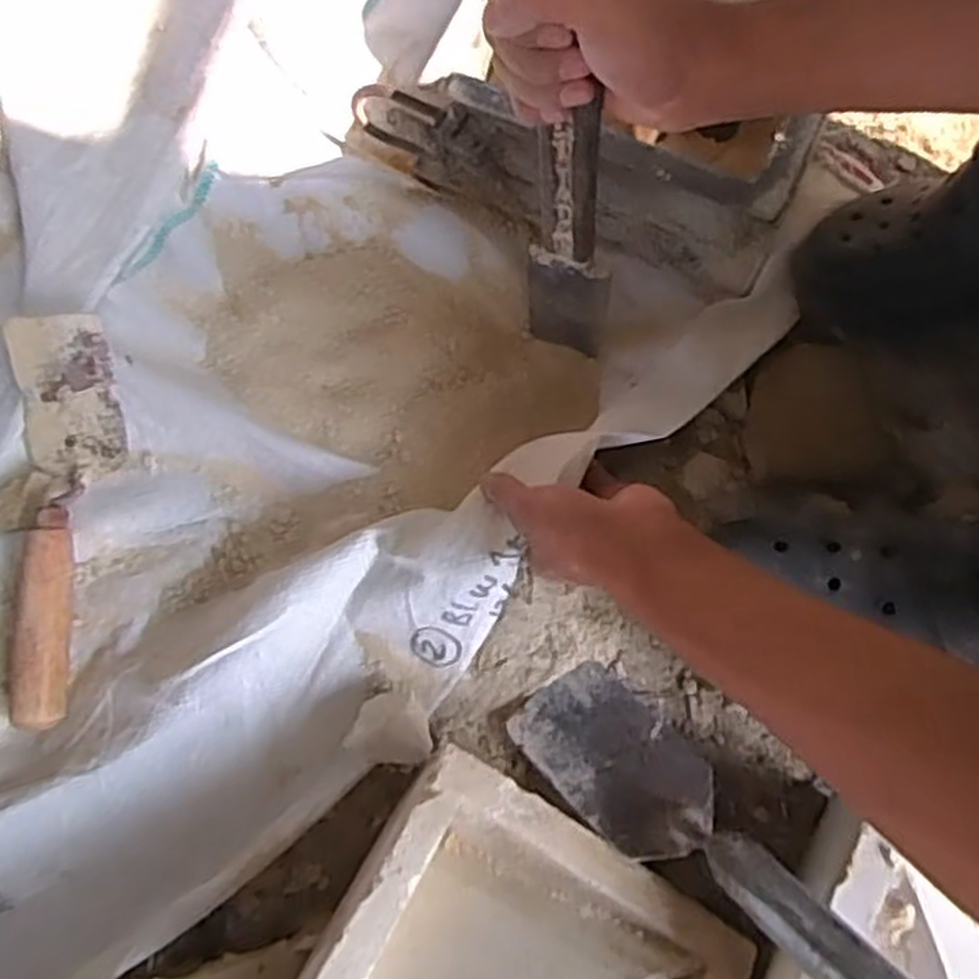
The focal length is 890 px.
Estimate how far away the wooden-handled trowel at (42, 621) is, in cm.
58.0
